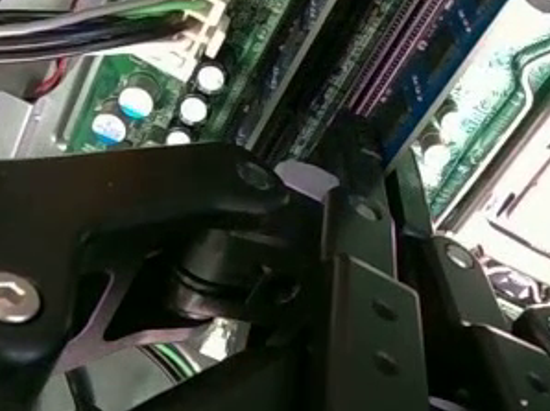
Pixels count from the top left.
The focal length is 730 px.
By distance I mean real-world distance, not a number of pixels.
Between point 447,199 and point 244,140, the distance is 6 cm.
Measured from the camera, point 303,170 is 14 cm away.
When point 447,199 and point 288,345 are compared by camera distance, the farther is point 447,199.
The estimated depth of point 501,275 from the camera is 19 cm.
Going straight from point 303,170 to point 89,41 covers 4 cm.
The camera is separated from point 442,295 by 12 cm.
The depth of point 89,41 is 13 cm.
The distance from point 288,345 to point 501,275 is 11 cm.
